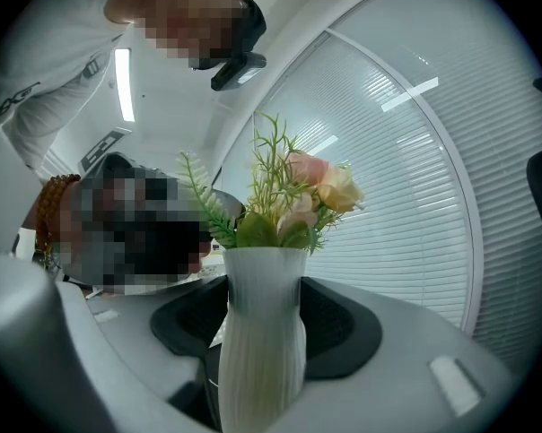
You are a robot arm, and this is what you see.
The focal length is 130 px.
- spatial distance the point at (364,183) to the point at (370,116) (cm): 29.8
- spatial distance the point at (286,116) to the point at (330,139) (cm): 51.1
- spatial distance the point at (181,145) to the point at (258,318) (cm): 400.8
